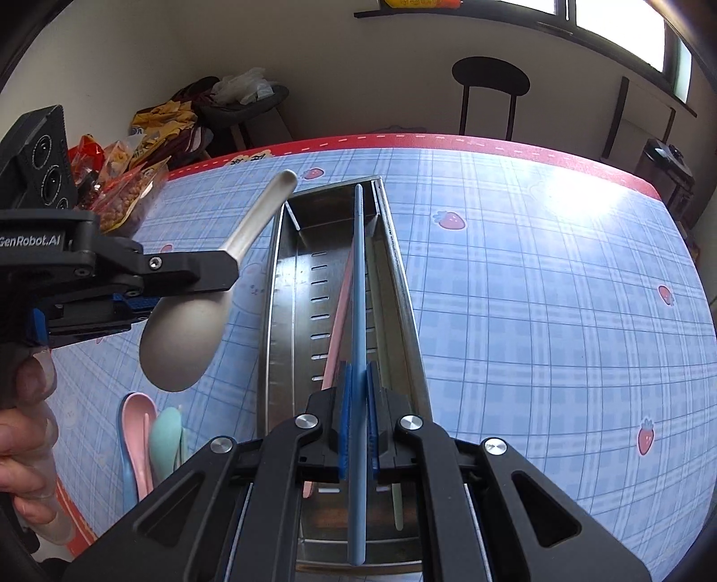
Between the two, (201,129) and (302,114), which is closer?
(201,129)

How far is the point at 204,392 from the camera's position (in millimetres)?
199

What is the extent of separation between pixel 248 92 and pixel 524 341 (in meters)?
1.021

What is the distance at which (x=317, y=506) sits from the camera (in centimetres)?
14.2

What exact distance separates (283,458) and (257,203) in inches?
5.67

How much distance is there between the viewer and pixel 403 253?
233mm

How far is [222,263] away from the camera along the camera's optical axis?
0.371 feet

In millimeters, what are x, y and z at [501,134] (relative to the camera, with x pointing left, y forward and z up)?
(-581, 851, 656)

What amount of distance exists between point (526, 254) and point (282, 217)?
0.718 feet

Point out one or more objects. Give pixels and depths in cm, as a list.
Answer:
- blue chopstick (359, 277): 15.1 cm
- pale green stick (397, 506): 13.3 cm
- metal tray (403, 286): 16.8 cm
- worktop (538, 277): 19.7 cm
- pink spoon (137, 430): 16.5 cm
- mint spoon (164, 438): 16.1 cm

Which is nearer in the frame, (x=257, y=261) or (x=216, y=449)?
(x=216, y=449)

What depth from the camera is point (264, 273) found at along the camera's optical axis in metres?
0.251

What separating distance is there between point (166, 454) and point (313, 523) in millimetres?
127

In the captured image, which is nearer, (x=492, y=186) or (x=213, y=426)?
(x=213, y=426)

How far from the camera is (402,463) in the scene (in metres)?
0.068

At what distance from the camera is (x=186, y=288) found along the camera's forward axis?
0.099m

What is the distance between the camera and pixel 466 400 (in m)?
0.163

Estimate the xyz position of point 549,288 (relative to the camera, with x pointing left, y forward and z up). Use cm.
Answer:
(-16.2, 19.0, 0.8)
